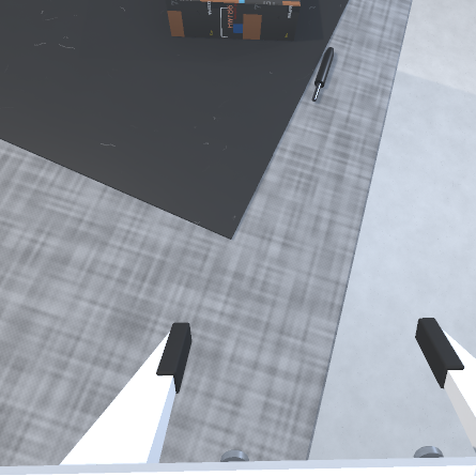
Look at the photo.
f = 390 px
Operator: The plug near (323, 72): does the gripper go up or down in its camera picture to point straight at it?
Robot: Up
Operator: The surface at (227, 27): does the gripper go up or down in its camera picture to point straight at it?
Robot: Up
Operator: Fingertips: closer than 12 cm to the surface at (92, 210)? (yes/no)
Robot: No
Operator: Is the gripper currently to the right of the plug near (323, 72), so that it must move left? (yes/no)
Robot: No
